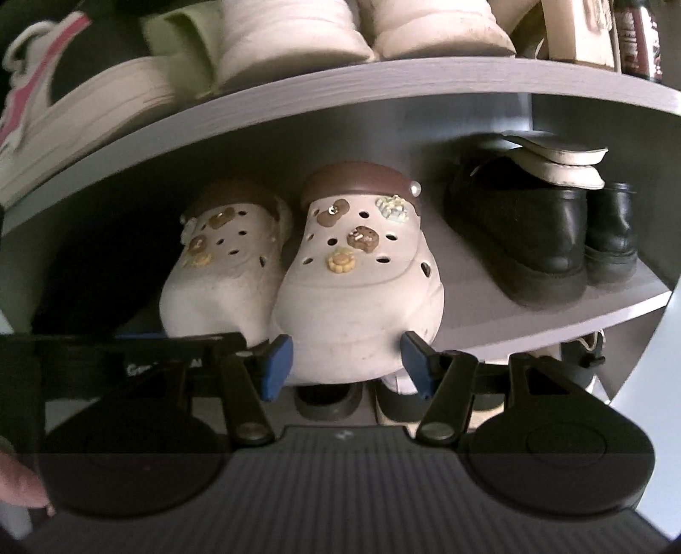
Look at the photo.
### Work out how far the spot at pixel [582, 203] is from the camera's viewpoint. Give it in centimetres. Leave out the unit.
20.7

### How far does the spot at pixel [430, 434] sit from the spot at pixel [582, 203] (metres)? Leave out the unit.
0.254

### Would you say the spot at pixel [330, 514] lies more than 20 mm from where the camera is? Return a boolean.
true

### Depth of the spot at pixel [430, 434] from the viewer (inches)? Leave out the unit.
2.3

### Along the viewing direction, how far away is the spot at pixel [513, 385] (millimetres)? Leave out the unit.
74

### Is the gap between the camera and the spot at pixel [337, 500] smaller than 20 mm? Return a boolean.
false

